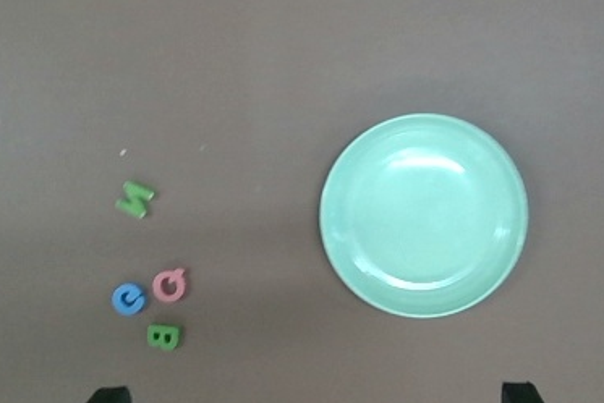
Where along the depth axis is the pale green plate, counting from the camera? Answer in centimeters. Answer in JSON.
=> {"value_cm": 62.4}
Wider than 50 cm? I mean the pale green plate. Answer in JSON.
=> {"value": false}
